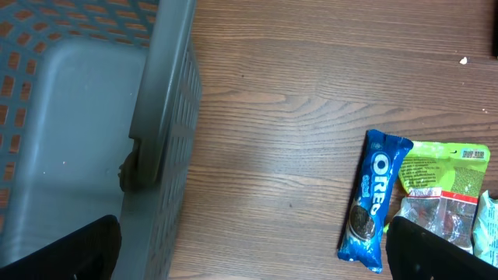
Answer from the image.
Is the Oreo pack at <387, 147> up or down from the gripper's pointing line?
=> down
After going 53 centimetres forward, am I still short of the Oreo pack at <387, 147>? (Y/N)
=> N
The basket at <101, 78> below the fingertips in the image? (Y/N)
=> N
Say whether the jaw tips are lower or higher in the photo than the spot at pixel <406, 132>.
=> lower
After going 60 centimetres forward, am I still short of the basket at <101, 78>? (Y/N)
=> N
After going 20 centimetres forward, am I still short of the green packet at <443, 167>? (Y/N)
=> Y
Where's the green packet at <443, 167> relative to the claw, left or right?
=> right
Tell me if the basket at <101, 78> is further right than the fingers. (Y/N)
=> N
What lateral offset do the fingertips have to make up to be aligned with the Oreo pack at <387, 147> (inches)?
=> right 7.9
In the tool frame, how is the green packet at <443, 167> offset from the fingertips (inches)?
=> right 11.1, then down 4.9, then forward 9.5
